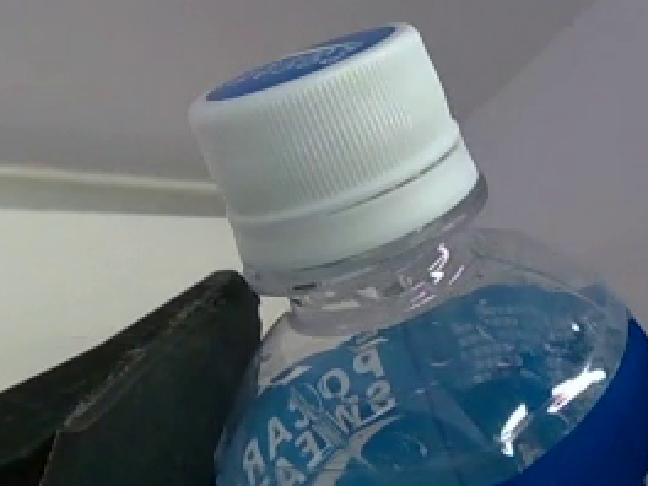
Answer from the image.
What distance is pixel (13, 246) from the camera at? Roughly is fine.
Roughly 63 centimeters

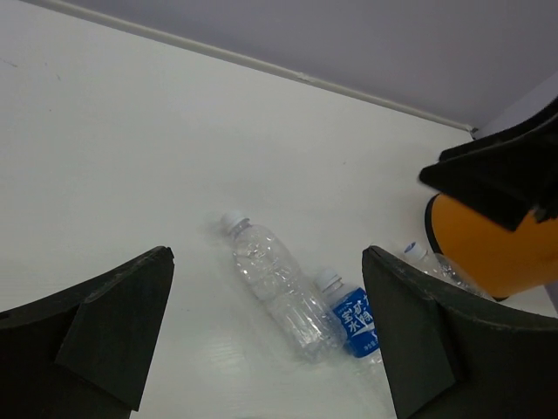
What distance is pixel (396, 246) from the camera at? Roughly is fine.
Roughly 58 centimeters

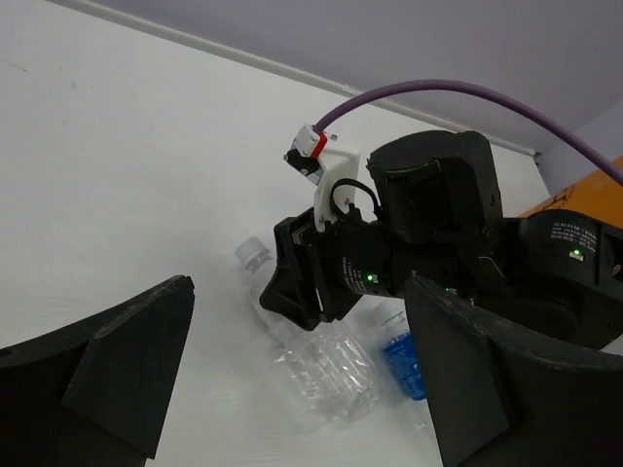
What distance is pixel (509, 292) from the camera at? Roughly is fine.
Roughly 22 centimeters

